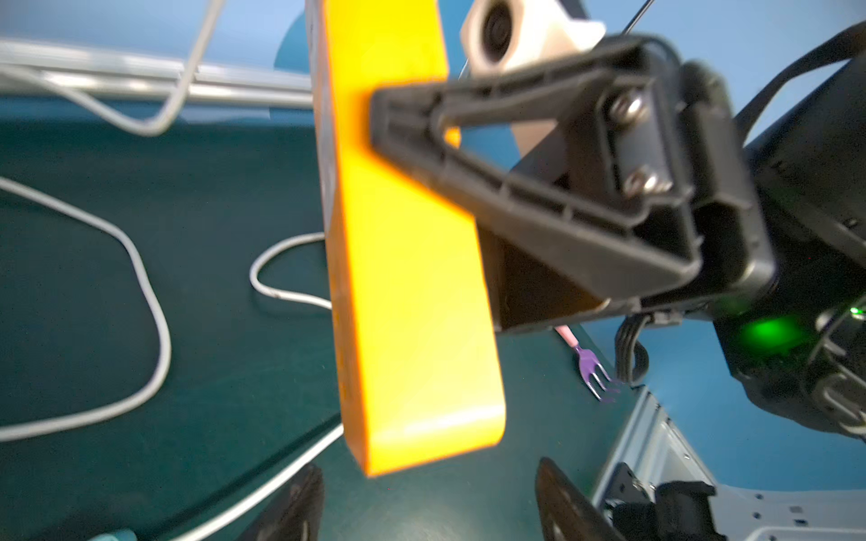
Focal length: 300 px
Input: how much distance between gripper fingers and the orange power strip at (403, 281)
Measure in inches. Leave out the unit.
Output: 2.3
